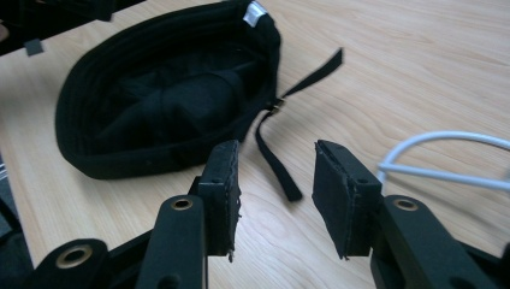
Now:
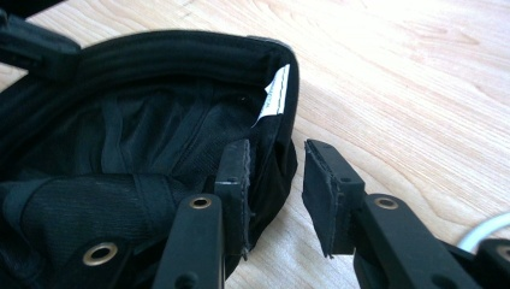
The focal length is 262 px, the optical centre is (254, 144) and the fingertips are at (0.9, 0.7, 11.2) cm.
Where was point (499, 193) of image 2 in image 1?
[426, 124]
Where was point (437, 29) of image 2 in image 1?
[404, 33]
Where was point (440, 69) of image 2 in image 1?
[403, 57]
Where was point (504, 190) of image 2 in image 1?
[429, 123]
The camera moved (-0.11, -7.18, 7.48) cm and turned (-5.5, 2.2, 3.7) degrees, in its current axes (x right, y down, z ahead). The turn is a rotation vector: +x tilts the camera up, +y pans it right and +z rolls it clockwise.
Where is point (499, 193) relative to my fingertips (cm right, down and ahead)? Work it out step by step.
In image 1: (426, 124)
Lens distortion: small
Without the rotation = (426, 124) rotated by (5.5, -2.2, -3.7) degrees = (412, 89)
Disparity in y = 89 − 193 = -104 px
Pixels from centre = 89 − 144 = -55 px
Depth = (focal length × move down − pixels from centre × move ahead) / disparity = (262 × (-7.18) − (-55) × 7.48) / (-104) = (-1881.16 − (-411.4)) / (-104) = -1469.76 / (-104) = 14.1 cm
Right of the camera = (x − centre x) × depth / focal length = (499 − 254) × 14.1 / 262 = 13.2 cm
Down from the camera = (y − centre y) × depth / focal length = (193 − 144) × 14.1 / 262 = 2.6 cm
Offset = (right, down, depth) − fingertips = (13.2, 2.6, 14.1) − (0.9, 0.7, 11.2) = (12.3, 1.9, 2.9) cm
Between the fingers? no
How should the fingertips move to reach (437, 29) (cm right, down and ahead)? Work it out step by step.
In image 1: (404, 33)
Lens distortion: small
Without the rotation = (404, 33) rotated by (5.5, -2.2, -3.7) degrees = (389, -5)
Disparity in x = 389 − 437 = -48 px
Pixels from centre = 389 − 254 = 135 px
Depth = (focal length × move right − pixels from centre × move ahead) / disparity = (262 × (-0.11) − 135 × 7.48) / (-48) = (-28.82 − 1009.8) / (-48) = -1038.62 / (-48) = 21.6 cm
Right of the camera ≈ 15.2 cm
Down from the camera ≈ -9.6 cm
Offset = (right, down, depth) − fingertips = (15.2, -9.6, 21.6) − (0.9, 0.7, 11.2) = (14.3, -10.3, 10.4) cm
Between the fingers? no
